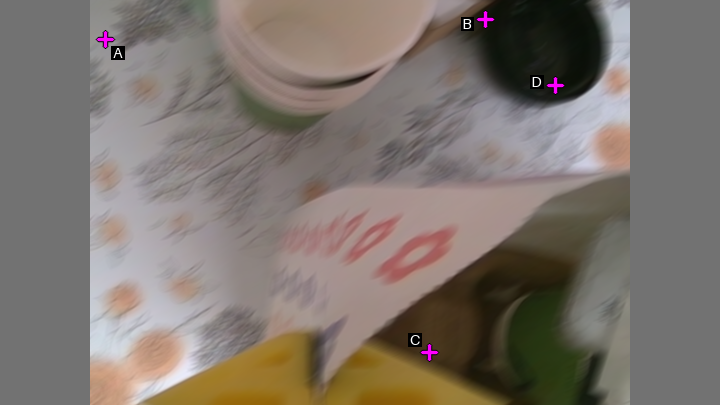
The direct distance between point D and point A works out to 31.7cm.
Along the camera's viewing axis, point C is 32.1cm out.
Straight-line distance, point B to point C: 24.3cm.
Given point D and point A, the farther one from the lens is point D.
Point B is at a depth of 38.5cm.
